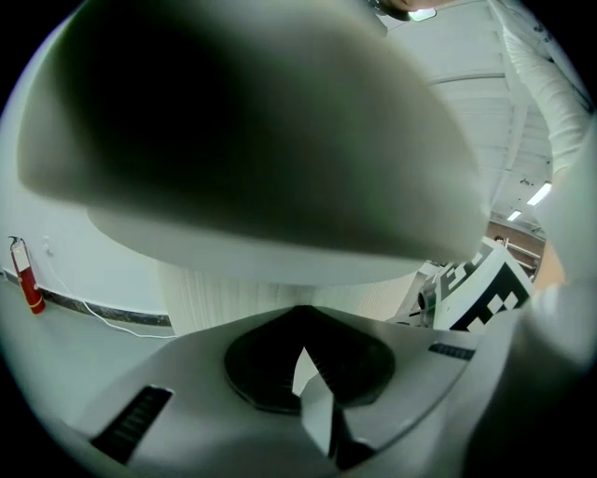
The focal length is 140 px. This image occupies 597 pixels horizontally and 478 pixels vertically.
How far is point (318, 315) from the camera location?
0.093m

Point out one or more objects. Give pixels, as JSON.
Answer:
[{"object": "red fire extinguisher", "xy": [28, 274]}]

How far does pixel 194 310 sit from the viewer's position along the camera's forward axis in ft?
0.360
